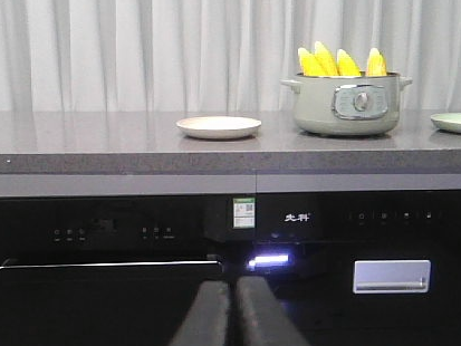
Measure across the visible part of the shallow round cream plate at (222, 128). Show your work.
Real span ≈ 18.6 cm
Opposite edges: (178, 128), (259, 128)
Span in pixels = 259 − 178 = 81 px
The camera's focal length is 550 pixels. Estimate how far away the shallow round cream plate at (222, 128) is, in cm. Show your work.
Distance = focal length × real span / span in pixels = 550 × 18.6 / 81 = 126.3 cm
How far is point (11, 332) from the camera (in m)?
1.157
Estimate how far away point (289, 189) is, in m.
1.131
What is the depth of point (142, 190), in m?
1.114
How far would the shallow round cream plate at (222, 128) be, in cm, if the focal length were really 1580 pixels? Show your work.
Distance = focal length × real span / span in pixels = 1580 × 18.6 / 81 = 362.8 cm
